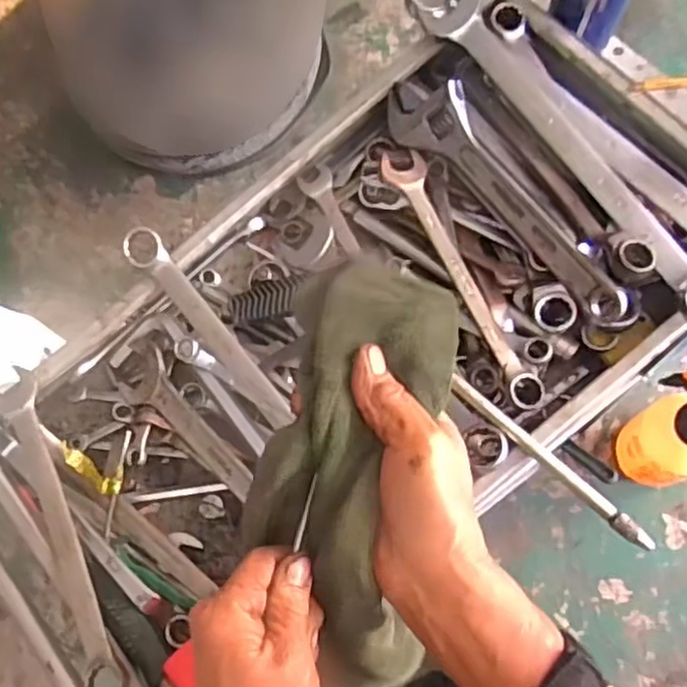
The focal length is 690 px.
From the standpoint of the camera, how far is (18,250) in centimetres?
148.9

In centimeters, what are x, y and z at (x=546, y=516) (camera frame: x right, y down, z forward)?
(36.0, 31.4, 123.9)

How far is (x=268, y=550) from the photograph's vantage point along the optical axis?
0.34 m

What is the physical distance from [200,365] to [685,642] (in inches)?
40.18

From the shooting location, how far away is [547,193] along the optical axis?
605mm

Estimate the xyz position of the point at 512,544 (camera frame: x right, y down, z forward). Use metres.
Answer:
(0.298, 0.361, 1.224)

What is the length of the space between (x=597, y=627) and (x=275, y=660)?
1.06 m

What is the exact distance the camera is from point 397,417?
331 millimetres

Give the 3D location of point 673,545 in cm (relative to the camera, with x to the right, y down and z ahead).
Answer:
(56.4, 35.1, 120.4)

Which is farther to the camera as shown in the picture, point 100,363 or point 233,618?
point 100,363

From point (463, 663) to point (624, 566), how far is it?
3.354 feet

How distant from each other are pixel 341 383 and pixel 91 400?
391mm

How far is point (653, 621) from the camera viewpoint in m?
1.18

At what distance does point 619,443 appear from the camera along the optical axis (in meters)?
1.24

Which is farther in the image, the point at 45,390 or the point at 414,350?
the point at 45,390

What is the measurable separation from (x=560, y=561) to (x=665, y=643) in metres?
0.21

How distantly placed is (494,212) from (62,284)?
1160 mm

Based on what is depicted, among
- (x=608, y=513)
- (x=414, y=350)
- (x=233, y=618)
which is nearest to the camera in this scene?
(x=233, y=618)

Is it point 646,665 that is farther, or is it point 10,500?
point 646,665

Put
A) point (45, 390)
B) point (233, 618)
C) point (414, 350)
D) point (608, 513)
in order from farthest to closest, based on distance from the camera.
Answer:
point (45, 390) → point (608, 513) → point (414, 350) → point (233, 618)

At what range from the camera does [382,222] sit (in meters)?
0.65

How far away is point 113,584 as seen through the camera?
1.778 ft

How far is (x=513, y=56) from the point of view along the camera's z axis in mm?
651
